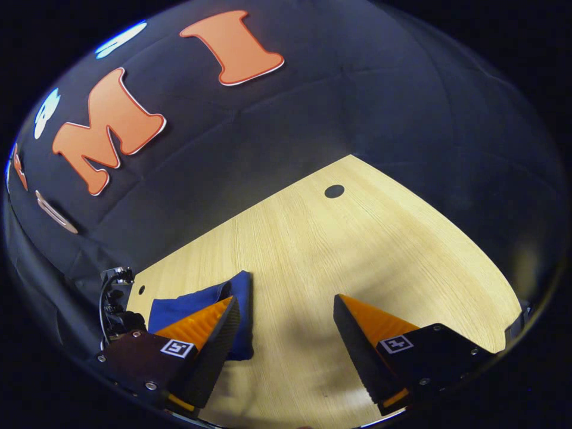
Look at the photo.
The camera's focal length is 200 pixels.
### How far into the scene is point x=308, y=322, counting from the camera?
about 9.7 inches

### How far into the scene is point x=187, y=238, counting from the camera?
about 24.6 inches

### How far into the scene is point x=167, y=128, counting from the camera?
about 13.7 inches

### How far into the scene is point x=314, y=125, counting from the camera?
about 17.9 inches

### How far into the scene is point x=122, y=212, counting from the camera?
about 18.0 inches

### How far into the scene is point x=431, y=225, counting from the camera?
about 10.7 inches

